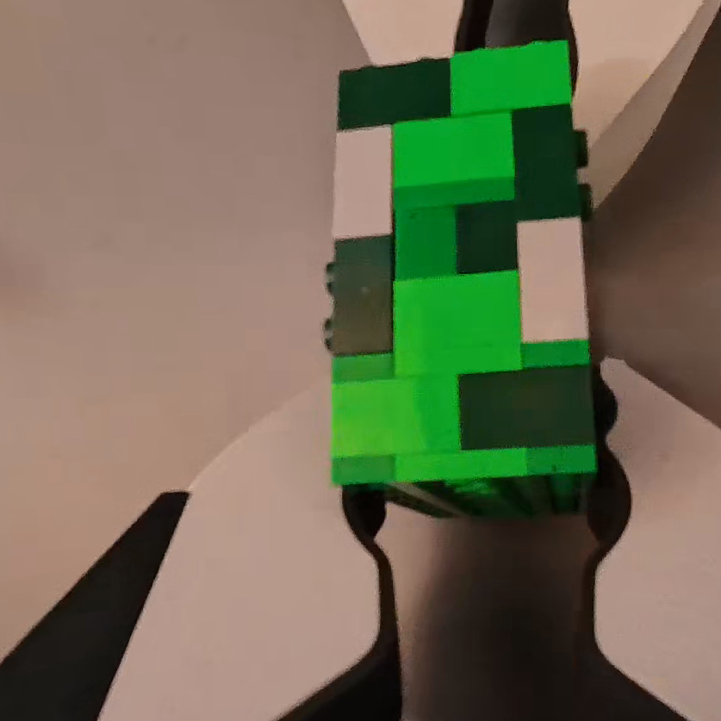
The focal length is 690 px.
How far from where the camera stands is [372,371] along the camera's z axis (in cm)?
8.7

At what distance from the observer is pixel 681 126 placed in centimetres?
14.8

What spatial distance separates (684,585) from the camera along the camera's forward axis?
72 millimetres

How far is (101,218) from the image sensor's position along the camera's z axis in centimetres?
21.5

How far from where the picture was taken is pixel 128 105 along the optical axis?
0.731 ft

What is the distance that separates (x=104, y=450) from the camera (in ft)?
0.63
